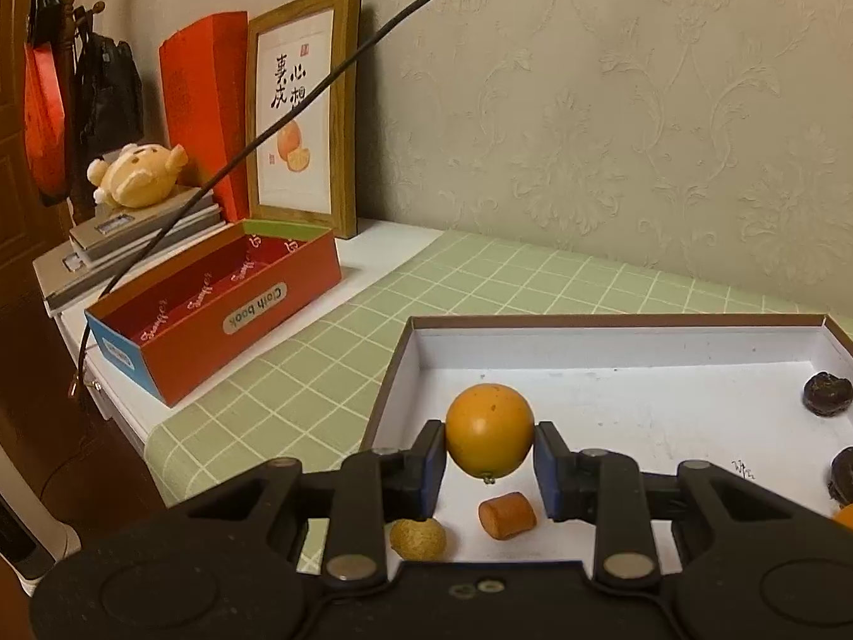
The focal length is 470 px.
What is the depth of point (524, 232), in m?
0.564
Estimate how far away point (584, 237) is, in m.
0.529
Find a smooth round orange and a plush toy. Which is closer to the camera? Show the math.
Smooth round orange: pixel (490, 423), depth ~ 14.2 cm
Plush toy: pixel (140, 178), depth ~ 60.0 cm
Comparison: 14.2 < 60.0
Answer: smooth round orange
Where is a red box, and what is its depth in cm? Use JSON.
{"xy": [168, 312], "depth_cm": 44.4}
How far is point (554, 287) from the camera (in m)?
0.445
